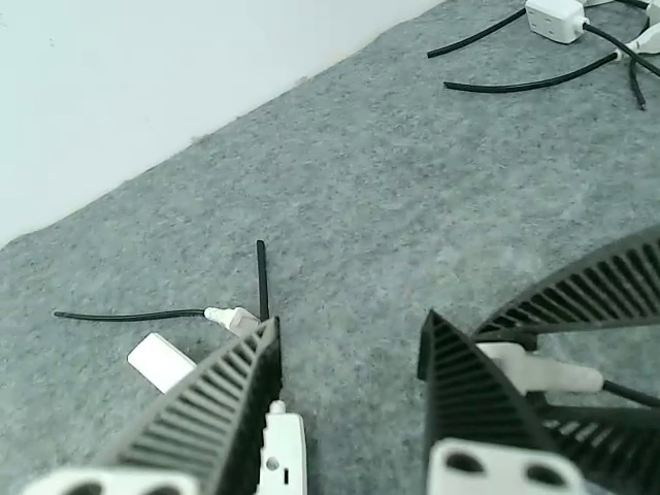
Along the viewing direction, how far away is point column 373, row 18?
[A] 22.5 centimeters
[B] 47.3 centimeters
B
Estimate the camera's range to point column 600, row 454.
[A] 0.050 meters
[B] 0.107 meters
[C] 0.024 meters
B
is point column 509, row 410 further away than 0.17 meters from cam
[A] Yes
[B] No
B
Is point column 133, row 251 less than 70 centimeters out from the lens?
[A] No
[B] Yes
B
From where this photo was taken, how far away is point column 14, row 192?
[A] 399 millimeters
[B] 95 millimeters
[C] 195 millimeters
A
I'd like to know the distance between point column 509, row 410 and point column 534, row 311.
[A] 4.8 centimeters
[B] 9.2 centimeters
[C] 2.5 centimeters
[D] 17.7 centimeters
A
